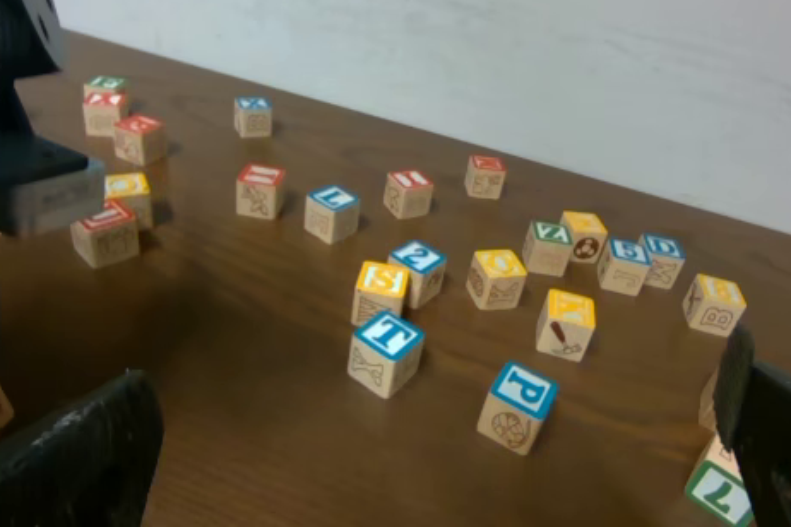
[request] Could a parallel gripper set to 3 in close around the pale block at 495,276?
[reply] yes
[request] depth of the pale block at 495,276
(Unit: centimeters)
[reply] 37.5 cm
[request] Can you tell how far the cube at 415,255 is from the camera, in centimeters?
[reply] 37.3 cm
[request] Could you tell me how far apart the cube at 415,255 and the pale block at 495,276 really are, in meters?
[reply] 0.056 m
